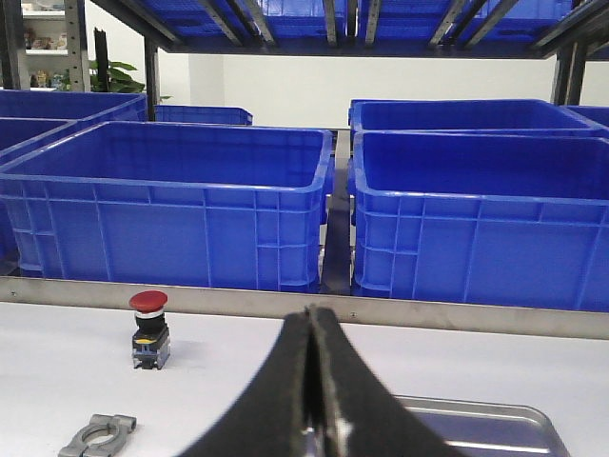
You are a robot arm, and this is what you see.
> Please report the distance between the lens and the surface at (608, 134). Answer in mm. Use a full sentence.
Along the camera's viewing axis, the surface at (608, 134) is 792 millimetres out.
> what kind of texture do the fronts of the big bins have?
they have a grid of raised ribs.
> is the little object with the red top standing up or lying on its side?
standing upright
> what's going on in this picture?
a dark, pointed gripper reaches over a white work surface holding a small red-topped object, a grey metal-looking piece and a flat grey tray, with rows of blue bins behind.
